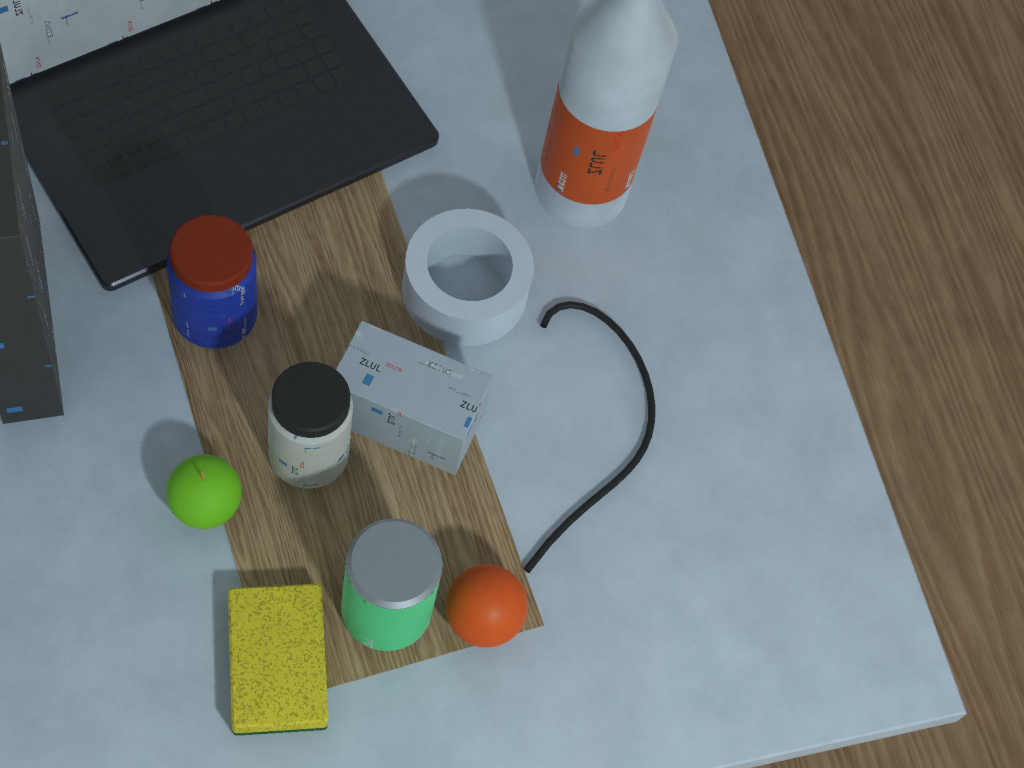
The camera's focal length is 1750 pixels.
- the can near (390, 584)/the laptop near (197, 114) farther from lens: The laptop.
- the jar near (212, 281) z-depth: 1.42 m.
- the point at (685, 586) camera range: 1.48 m.
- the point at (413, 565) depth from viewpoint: 1.34 m.
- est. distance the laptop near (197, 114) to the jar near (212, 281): 0.26 m.
